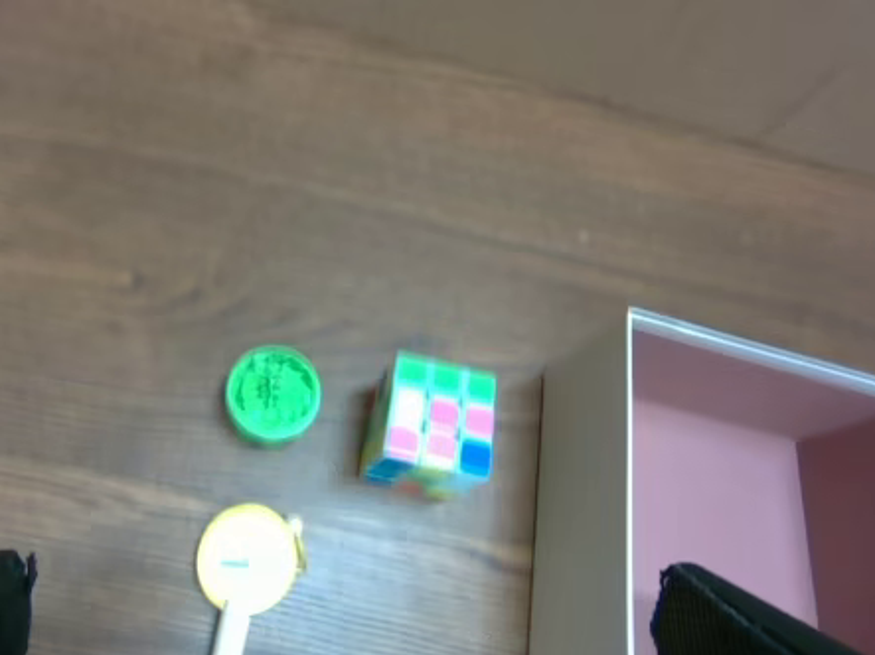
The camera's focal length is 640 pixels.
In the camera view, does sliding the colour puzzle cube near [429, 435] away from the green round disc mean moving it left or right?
right
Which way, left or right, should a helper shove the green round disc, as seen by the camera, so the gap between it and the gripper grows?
left
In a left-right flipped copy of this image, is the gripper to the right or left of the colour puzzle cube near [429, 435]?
right
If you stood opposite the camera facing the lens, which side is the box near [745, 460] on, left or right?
left
